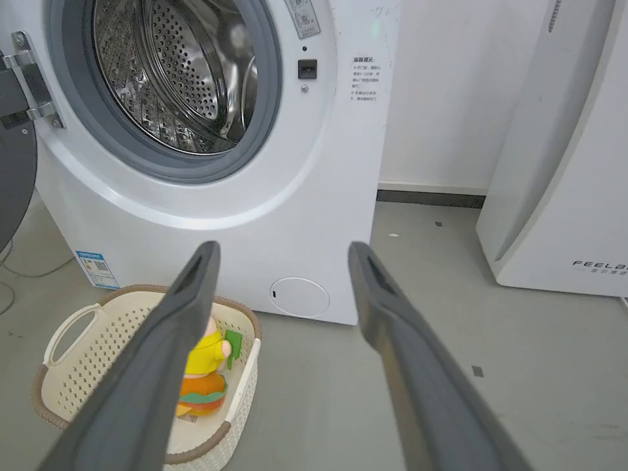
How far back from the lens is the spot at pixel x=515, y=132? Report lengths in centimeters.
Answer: roughly 69.1 centimeters
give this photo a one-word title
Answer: laundry
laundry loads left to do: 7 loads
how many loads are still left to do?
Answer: 7 loads left
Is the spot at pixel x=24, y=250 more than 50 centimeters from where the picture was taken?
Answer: yes
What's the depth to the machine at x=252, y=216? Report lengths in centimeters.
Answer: roughly 51.1 centimeters
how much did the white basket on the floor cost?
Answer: i can't tell the basket's price from a photo.
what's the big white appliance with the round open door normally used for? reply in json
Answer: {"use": "washing clothes"}
